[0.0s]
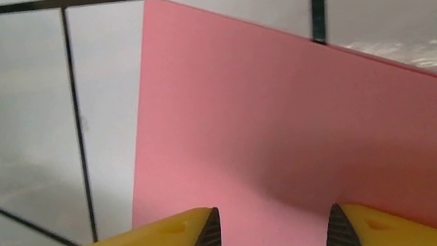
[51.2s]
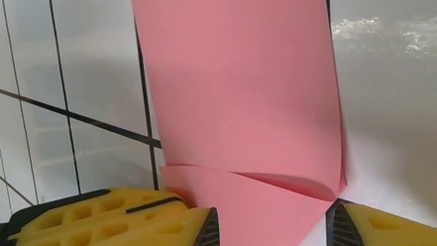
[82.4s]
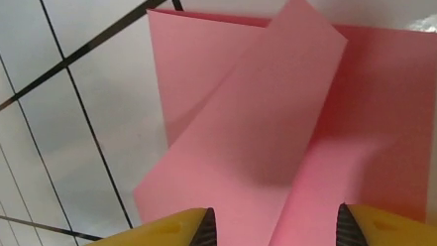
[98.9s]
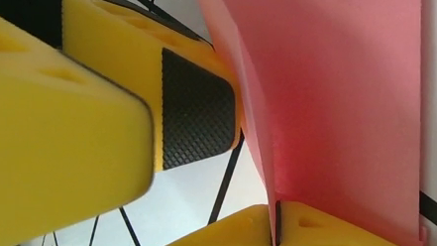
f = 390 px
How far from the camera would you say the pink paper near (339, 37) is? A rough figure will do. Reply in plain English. It's roughly 10 centimetres from the lens.
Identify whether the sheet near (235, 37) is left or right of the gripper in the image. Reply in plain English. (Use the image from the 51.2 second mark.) Pretty sure it's left.
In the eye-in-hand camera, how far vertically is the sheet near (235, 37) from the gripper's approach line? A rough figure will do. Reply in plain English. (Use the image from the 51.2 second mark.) A correction of 3 centimetres up.
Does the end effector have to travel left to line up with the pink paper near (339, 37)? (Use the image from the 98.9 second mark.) no
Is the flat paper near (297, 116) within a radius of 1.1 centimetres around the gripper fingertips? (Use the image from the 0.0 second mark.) no
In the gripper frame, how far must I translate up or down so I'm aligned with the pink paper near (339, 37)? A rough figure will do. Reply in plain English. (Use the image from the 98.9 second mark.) Offset is 4 centimetres up.
